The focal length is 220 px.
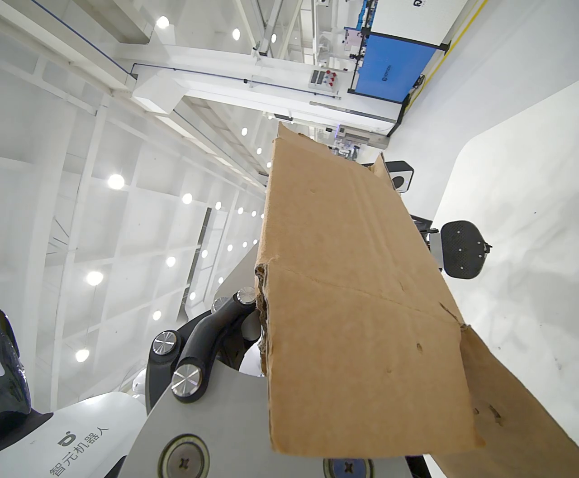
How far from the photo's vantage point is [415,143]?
2.772 meters

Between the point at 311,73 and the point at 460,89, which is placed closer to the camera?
the point at 460,89

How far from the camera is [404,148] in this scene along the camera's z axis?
127.08 inches

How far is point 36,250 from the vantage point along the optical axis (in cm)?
276.0

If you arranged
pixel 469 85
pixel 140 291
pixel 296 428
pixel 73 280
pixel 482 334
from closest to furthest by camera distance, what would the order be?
pixel 296 428 → pixel 482 334 → pixel 469 85 → pixel 73 280 → pixel 140 291

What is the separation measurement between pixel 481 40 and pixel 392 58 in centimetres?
139.1

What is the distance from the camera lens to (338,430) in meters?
0.041

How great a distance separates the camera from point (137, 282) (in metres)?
3.934

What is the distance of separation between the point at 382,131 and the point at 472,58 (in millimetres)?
1957

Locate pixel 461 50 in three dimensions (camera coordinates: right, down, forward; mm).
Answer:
(2089, -2005, 2052)

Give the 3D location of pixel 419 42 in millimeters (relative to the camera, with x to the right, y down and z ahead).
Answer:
(1986, -2567, 2591)

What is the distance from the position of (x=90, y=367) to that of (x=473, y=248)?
4.929m

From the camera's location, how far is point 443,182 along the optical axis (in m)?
1.821

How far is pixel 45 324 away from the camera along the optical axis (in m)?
2.935

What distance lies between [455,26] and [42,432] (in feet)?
13.980

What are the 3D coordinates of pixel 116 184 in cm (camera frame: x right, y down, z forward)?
(-245.3, -79.1, 343.8)

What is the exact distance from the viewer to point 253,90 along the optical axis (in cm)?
333.0

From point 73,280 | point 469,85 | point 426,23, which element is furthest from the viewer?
point 73,280

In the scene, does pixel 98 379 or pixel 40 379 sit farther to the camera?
pixel 98 379

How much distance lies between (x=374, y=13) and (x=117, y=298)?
5.595 metres

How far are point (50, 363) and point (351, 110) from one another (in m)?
5.868

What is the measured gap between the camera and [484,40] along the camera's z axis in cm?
163.5

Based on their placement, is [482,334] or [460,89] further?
[460,89]
